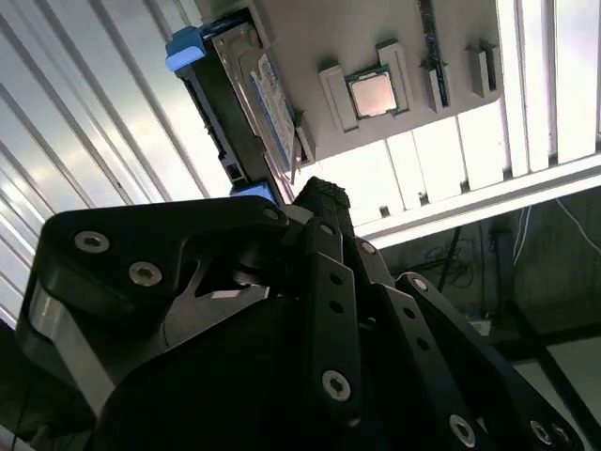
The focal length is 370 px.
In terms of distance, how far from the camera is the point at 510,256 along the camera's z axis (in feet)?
4.550

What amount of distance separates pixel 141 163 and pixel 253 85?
204 mm

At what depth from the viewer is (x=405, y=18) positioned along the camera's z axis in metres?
0.276

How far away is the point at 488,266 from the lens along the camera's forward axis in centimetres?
143.1

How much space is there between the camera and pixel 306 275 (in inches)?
3.63

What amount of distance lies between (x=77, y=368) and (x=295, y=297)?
4.8 centimetres

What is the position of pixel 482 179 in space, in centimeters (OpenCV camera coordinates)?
(17.6, -4.2, 35.5)

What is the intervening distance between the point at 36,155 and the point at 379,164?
329mm

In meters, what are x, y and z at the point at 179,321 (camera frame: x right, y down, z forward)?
(-0.026, 0.021, 0.081)

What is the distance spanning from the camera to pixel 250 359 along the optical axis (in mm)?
71

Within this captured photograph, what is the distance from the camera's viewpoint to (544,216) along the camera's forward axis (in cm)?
132.1

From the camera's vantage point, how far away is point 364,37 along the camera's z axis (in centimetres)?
28.3

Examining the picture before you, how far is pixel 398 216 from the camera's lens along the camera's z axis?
37.8 cm

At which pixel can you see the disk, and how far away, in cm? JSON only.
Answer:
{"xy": [246, 103], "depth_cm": 17.4}

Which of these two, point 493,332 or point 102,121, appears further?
point 493,332

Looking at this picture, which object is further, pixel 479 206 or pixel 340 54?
pixel 479 206

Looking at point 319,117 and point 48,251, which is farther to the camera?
point 319,117
